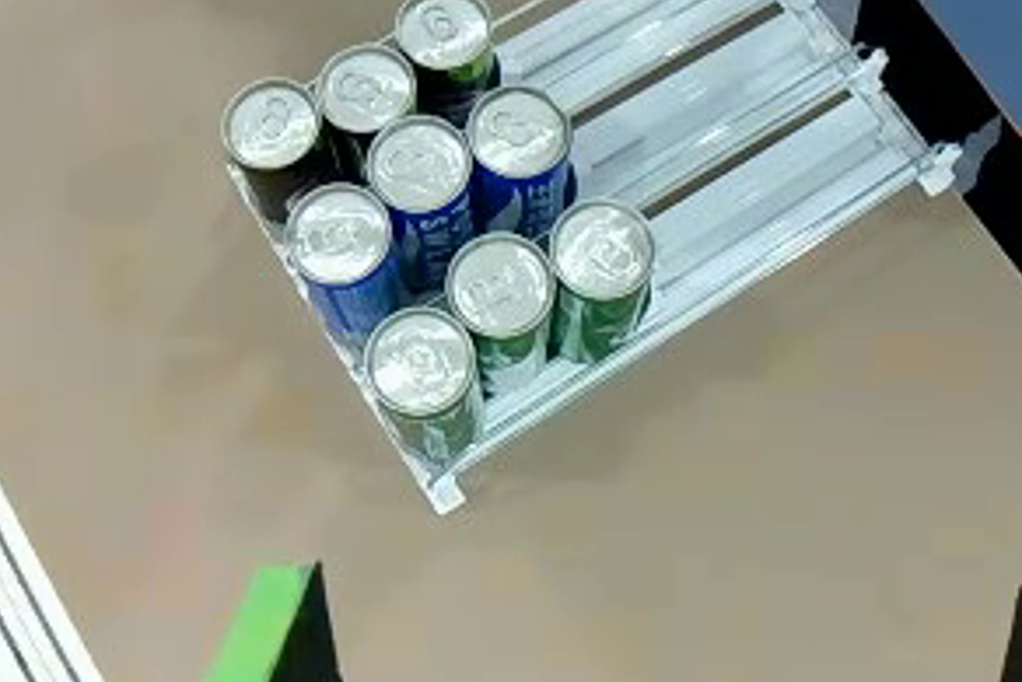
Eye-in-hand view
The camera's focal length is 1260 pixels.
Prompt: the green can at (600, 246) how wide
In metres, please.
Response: 0.043 m

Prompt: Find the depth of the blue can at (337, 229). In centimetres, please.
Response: 59.2 cm

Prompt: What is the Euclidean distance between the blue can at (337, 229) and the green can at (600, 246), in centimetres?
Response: 12.7 cm

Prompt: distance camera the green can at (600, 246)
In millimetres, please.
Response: 604 mm

